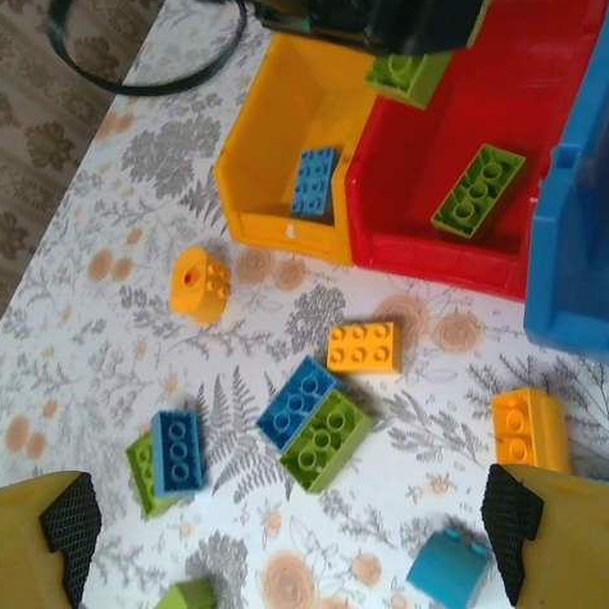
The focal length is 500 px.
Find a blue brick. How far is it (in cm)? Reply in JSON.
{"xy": [313, 182], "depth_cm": 40.5}
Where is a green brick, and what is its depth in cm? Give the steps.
Location: (480, 189)
Endpoints: (451, 232), (508, 151)
Size in pixels = sqrt((508 - 451)^2 + (232 - 151)^2) = 99 px
Real size: about 6.4 cm
Depth = focal length * real size / size in pixels = 500 * 6.4 / 99 = 32.3 cm
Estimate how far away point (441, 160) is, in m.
0.378
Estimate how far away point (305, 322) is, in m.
0.395
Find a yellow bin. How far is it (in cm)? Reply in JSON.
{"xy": [269, 162], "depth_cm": 42.9}
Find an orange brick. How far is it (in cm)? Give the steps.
Location: (364, 349)
Endpoints: (327, 348), (401, 346)
Size in pixels = sqrt((401 - 327)^2 + (348 - 346)^2) = 74 px
Real size: about 5.2 cm
Depth = focal length * real size / size in pixels = 500 * 5.2 / 74 = 35.1 cm
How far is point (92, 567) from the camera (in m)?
0.423
